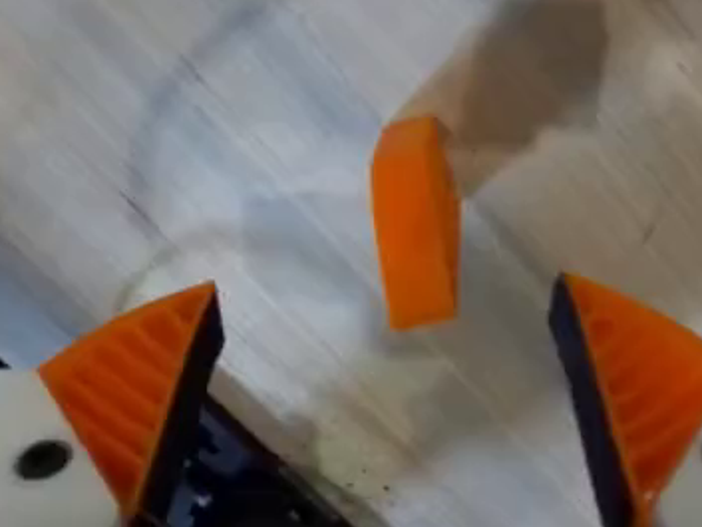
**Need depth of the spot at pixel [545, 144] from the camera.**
279 millimetres

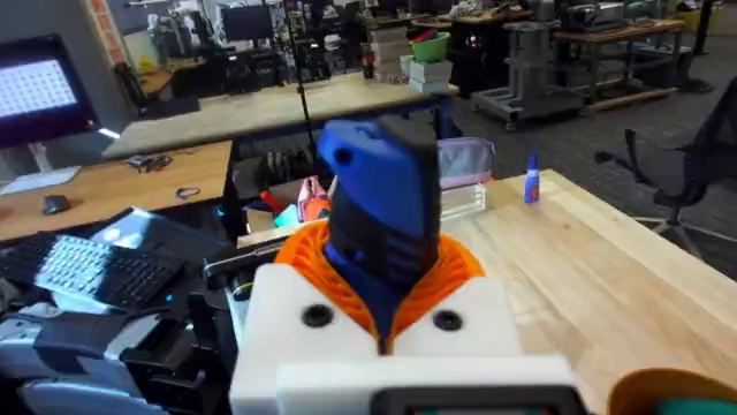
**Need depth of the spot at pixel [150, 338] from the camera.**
391 millimetres

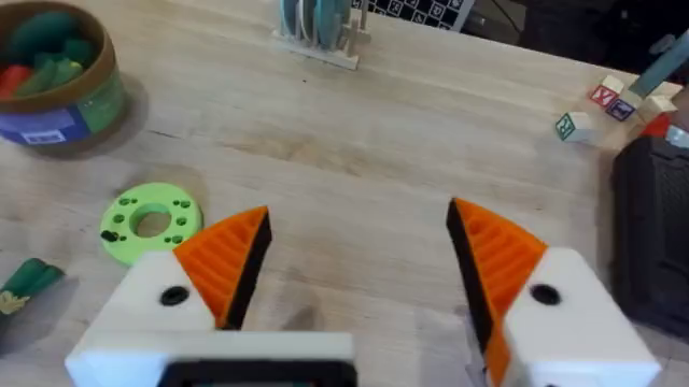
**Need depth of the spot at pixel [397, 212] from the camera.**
459 millimetres

